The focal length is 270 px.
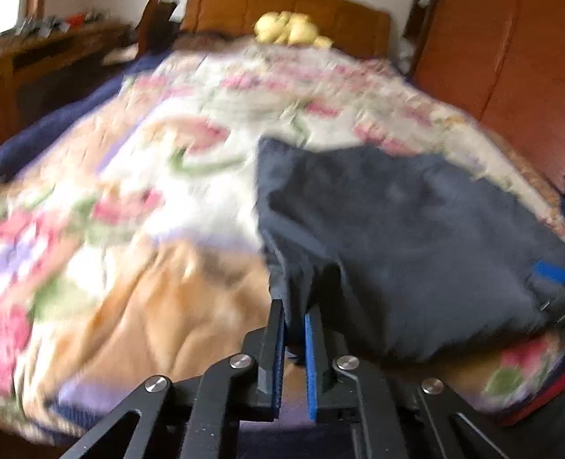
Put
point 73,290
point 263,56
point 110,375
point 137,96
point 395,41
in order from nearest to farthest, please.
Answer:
1. point 110,375
2. point 73,290
3. point 137,96
4. point 263,56
5. point 395,41

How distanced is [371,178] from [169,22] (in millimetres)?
1541

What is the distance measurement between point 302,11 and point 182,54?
96.4 centimetres

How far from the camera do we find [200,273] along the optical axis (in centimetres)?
18.9

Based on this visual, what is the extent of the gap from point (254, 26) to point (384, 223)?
1.814 m

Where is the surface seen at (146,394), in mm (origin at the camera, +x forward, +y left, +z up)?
(62, 40, -47)

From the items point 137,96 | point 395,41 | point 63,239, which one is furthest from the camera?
point 395,41

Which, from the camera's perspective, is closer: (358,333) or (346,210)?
(358,333)

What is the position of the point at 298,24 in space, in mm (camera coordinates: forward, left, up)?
(1298, -77, 1217)

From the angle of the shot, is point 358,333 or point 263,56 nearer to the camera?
point 358,333

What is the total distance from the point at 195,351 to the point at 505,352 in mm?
263

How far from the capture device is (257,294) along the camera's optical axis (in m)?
0.193

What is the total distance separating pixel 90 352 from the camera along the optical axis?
0.121 metres

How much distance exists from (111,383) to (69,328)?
0.051m

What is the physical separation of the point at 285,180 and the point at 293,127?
27.9 cm

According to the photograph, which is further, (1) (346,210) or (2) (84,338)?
(1) (346,210)

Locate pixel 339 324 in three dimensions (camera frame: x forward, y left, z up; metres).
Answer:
(0.148, -0.032, -0.054)

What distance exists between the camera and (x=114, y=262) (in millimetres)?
186

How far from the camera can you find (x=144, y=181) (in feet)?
1.003

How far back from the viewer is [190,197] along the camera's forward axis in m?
0.291

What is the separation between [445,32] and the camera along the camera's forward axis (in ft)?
3.596

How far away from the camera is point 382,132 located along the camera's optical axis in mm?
566

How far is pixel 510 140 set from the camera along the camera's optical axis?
32.24 inches
